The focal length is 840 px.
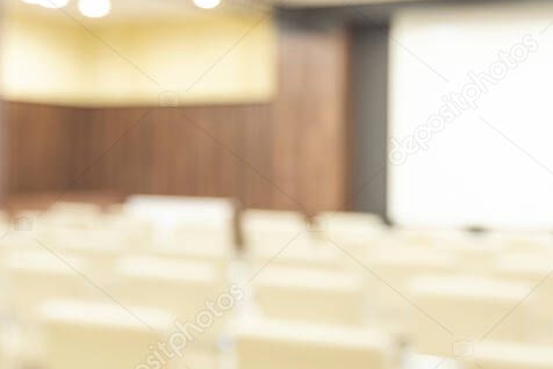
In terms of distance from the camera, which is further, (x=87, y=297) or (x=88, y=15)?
(x=88, y=15)

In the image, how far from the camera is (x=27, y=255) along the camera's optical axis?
521 centimetres

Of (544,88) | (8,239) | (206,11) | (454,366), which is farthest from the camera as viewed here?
(206,11)

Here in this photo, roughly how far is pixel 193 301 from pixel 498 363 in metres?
2.10

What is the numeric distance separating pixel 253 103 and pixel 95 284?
1128 cm

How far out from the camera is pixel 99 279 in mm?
5104

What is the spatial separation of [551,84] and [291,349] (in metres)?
11.2

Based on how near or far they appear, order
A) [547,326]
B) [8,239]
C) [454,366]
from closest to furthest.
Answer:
[454,366] < [547,326] < [8,239]

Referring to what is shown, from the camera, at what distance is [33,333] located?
4.54m

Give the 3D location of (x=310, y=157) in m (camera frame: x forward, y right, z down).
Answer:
(14.45, 0.60, -0.47)

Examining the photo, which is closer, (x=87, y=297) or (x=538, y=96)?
(x=87, y=297)

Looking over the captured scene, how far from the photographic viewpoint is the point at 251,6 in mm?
14178

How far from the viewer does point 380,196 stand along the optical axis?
47.8 feet

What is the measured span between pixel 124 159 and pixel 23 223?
30.2 feet

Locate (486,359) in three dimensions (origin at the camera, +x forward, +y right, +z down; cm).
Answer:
(246, 62, 52)

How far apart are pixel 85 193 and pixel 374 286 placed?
43.8ft

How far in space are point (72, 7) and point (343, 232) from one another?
10.3m

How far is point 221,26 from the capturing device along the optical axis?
16.7 metres

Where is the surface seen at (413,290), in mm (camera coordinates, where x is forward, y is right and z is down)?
(3951, 645, 503)

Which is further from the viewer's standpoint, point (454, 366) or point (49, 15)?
point (49, 15)

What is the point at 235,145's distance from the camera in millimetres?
15944

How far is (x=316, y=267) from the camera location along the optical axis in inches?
208

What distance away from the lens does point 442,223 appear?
1390 centimetres
